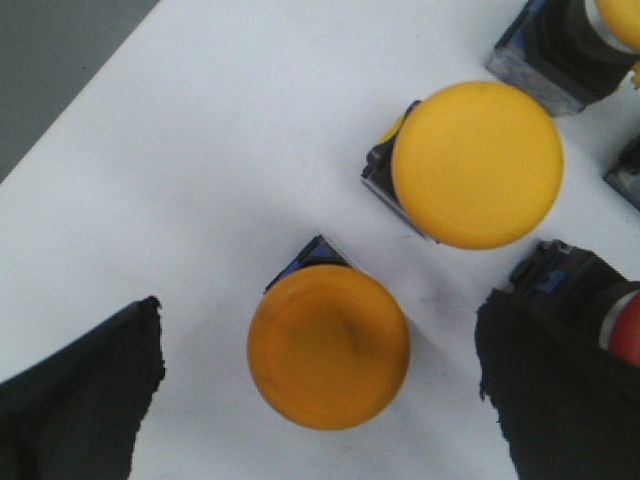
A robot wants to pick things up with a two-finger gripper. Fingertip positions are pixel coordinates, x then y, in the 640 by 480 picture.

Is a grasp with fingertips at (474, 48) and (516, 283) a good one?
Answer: Yes

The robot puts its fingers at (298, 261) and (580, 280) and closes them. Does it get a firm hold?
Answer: No

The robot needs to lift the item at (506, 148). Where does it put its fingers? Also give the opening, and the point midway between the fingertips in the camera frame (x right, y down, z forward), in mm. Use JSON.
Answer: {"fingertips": [[420, 68], [474, 279]], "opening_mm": 62, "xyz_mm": [36, -12, 140]}

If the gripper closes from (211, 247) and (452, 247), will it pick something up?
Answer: No

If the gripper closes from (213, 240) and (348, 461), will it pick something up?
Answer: Yes

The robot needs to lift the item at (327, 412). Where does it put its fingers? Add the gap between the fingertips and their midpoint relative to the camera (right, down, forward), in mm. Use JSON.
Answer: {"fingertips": [[223, 320], [433, 320]], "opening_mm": 61, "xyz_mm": [2, 30, 143]}

